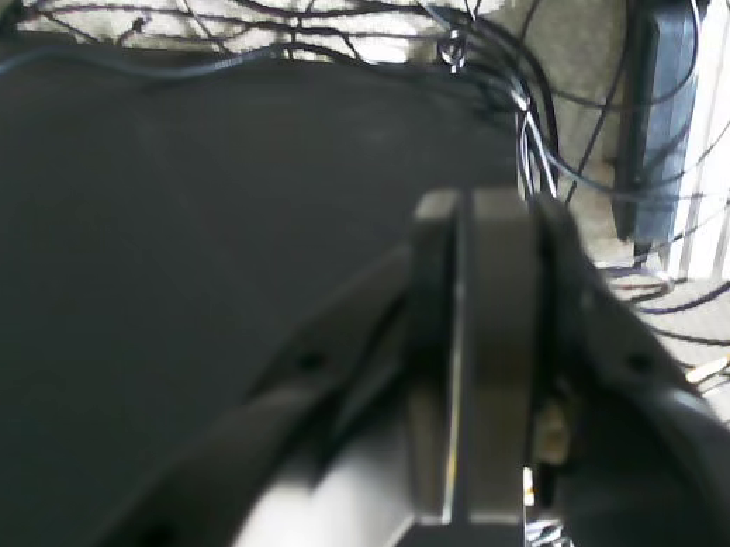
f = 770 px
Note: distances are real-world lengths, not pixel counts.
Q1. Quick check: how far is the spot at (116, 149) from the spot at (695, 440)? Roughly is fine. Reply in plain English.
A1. I'd say 480 millimeters.

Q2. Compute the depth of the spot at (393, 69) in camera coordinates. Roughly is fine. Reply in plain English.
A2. The camera is 621 millimeters from the spot at (393, 69).

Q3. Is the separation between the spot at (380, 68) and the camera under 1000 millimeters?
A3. Yes.

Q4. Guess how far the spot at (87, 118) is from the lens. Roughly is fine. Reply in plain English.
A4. Depth: 543 millimeters.

